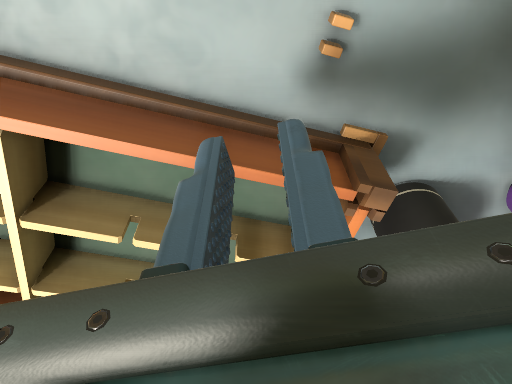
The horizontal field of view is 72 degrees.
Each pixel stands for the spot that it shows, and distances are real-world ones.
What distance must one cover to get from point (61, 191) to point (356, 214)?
0.203m

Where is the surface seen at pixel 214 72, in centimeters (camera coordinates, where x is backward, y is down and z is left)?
(-22.3, -7.6, 2.6)

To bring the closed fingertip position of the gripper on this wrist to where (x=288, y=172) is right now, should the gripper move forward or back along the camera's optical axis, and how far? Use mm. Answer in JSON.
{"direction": "back", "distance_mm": 39}

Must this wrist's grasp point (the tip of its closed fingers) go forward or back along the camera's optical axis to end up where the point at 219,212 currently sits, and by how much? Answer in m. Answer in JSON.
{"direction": "back", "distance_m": 0.035}

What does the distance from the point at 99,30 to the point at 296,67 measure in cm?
12.1

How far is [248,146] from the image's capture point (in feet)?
0.714

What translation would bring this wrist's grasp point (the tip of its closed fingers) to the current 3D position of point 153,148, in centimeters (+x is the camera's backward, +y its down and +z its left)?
(-3.8, -0.5, 5.5)

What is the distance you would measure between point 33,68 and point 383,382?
244 millimetres

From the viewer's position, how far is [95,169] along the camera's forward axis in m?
0.248

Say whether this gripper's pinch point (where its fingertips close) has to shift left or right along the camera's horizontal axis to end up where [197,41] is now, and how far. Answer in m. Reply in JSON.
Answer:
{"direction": "left", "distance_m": 0.035}

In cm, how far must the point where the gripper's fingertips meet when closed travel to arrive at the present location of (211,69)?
9.6

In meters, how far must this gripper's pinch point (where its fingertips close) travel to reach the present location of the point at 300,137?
0.028

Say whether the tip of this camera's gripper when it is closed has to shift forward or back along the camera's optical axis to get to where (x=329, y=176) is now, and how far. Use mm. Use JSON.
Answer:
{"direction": "back", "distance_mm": 46}

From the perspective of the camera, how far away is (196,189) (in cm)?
11.6

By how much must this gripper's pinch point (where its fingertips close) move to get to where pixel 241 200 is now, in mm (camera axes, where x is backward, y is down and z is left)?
(-115, 25, 11)

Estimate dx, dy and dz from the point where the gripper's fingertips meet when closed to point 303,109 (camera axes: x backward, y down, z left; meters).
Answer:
(-0.087, -0.038, -0.033)

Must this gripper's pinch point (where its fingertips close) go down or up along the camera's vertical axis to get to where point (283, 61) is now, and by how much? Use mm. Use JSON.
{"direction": "up", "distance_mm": 63}

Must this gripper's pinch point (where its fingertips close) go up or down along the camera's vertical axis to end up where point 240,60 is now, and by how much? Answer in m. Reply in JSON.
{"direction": "up", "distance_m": 0.064}

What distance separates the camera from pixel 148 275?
8.5 cm

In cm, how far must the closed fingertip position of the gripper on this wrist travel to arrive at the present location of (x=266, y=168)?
5.1
